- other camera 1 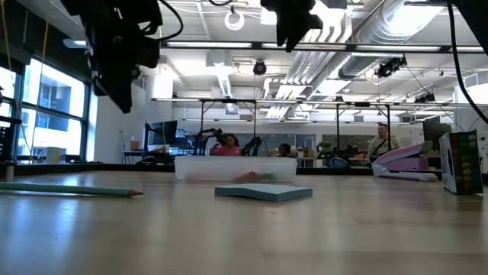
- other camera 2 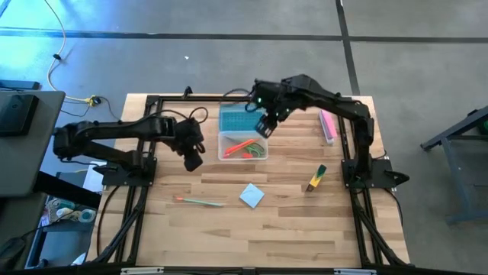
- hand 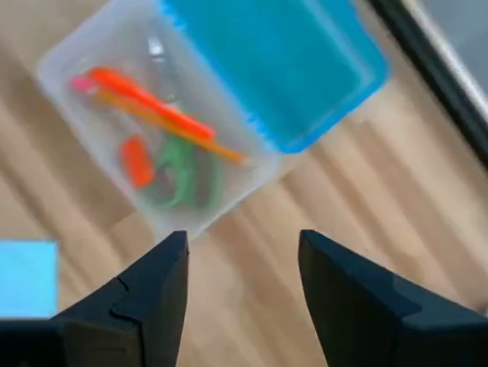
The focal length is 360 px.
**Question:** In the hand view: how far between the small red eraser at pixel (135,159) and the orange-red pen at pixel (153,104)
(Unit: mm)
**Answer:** Roughly 57 mm.

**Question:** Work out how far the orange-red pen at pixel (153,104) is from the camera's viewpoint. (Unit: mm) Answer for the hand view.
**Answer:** Roughly 345 mm.

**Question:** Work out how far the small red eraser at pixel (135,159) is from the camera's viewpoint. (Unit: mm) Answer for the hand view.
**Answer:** Roughly 353 mm.

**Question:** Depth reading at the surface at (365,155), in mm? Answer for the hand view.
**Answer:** Roughly 387 mm.

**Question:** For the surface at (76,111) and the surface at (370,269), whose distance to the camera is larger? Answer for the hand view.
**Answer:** The surface at (76,111).

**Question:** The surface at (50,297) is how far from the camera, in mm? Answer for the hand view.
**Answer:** Roughly 348 mm.

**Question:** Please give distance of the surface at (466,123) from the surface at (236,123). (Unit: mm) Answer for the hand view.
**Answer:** Roughly 236 mm.

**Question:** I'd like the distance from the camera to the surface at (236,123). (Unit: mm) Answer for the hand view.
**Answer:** Roughly 362 mm.

